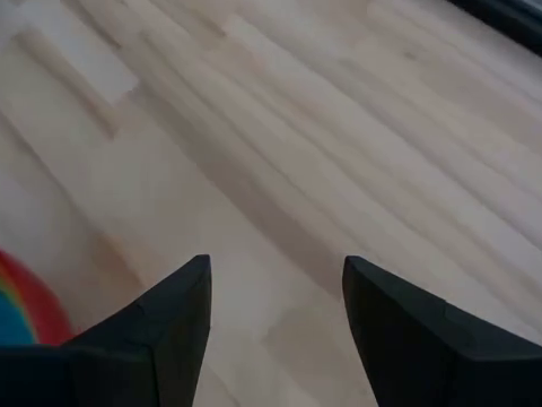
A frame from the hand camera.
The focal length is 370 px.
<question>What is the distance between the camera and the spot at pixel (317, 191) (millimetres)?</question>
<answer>The spot at pixel (317, 191) sits 331 mm from the camera.</answer>
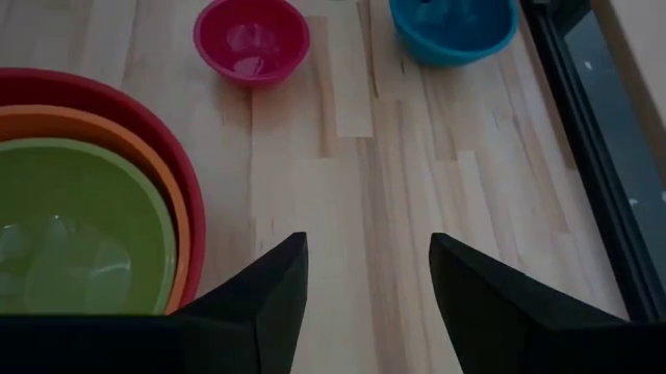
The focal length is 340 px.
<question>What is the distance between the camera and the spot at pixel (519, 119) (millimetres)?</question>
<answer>The spot at pixel (519, 119) sits 427 mm from the camera.</answer>
